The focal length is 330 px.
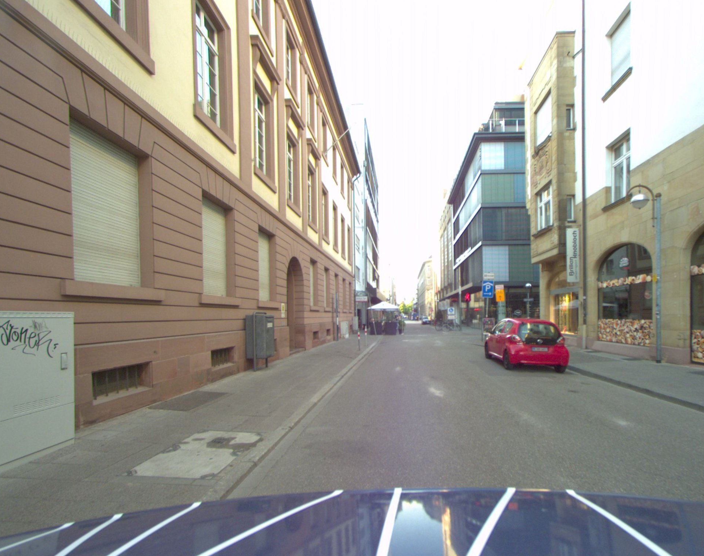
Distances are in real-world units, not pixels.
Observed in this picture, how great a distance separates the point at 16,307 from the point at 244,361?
201 inches

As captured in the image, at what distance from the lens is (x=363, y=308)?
3421 centimetres

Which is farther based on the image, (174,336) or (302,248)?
(302,248)

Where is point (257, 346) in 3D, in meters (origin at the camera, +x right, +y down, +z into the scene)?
(-2.33, 1.76, 8.76)

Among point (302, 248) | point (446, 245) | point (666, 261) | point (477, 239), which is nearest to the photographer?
point (666, 261)

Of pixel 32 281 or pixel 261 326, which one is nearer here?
pixel 32 281

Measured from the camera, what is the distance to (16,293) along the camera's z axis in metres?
4.13

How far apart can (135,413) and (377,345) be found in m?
14.5

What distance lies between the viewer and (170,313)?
6414mm

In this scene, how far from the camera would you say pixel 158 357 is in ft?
19.5

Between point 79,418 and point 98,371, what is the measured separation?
61cm

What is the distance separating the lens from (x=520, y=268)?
27566 millimetres

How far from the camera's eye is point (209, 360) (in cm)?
767

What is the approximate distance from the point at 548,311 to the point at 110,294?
1680 cm

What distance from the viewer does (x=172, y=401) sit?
6.16 meters

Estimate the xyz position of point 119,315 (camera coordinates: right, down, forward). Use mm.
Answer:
(-3323, 593, 5400)

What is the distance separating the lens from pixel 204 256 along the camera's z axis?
7.98 metres

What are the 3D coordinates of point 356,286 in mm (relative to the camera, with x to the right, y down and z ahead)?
(640, 819, 30143)

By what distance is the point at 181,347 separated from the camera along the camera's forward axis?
6538mm

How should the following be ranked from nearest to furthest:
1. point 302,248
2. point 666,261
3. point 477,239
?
point 666,261, point 302,248, point 477,239

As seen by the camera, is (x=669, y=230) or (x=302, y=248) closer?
(x=669, y=230)

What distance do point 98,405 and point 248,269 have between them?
16.2ft

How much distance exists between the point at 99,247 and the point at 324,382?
4.97 metres
